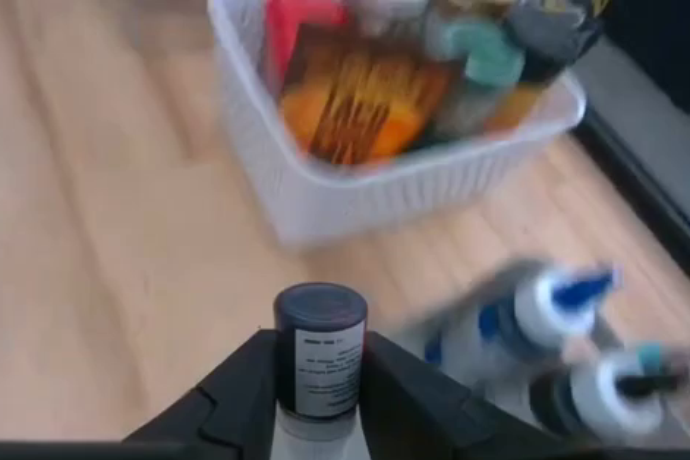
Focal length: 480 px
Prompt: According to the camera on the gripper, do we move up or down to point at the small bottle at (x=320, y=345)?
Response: Up

